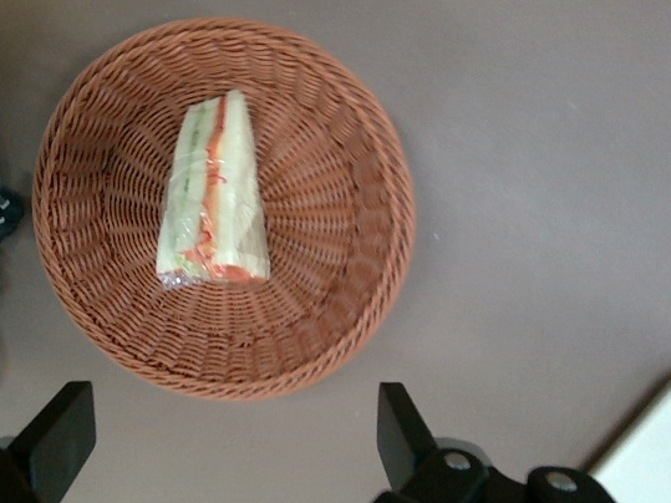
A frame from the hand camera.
**A puck slides from the sandwich located at (214, 197) horizontally toward the left border of the image. Will it go over the image's central vertical line?
A: yes
B: no**
B

**If the goal is to get the sandwich located at (214, 197) farther from the photo's vertical midline, should I tap its left or right side?
A: right
B: left**
A

